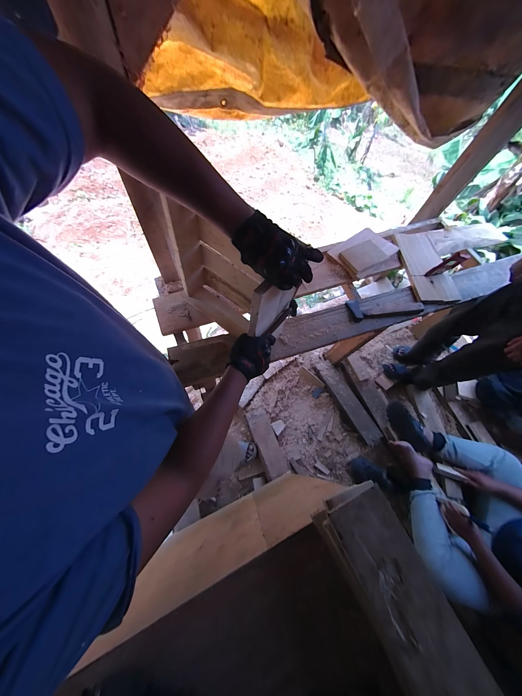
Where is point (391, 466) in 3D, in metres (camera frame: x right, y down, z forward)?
(0.744, 0.671, 1.255)

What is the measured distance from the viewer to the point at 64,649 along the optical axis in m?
0.173

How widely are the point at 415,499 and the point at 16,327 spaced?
5.113ft

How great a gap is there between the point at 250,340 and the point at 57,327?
37.9 cm

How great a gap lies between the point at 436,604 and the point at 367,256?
104.6 centimetres

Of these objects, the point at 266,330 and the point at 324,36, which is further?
the point at 324,36

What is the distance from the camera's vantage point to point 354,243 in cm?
106.2

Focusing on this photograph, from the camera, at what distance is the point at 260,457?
4.009 feet

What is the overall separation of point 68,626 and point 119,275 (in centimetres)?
272.1

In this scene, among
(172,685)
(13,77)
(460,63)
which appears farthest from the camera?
(460,63)

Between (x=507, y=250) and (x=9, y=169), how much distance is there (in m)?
2.648

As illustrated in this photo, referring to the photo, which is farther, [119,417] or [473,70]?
[473,70]

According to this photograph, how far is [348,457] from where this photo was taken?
1.330 metres

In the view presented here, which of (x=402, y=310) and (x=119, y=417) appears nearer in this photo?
(x=119, y=417)

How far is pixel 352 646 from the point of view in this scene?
31.9 cm

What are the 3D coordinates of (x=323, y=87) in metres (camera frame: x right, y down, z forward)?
(0.238, -1.000, 0.847)

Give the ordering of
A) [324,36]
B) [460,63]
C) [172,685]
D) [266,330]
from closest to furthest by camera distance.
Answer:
[172,685] < [266,330] < [324,36] < [460,63]

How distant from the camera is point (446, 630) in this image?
276mm

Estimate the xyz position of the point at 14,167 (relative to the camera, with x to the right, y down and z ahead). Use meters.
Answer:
(-0.245, -0.179, 0.220)

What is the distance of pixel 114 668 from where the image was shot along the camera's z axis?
0.922ft

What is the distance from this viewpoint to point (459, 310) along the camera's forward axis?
1.102 m

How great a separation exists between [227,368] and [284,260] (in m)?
0.260

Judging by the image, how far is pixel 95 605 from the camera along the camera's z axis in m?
0.201
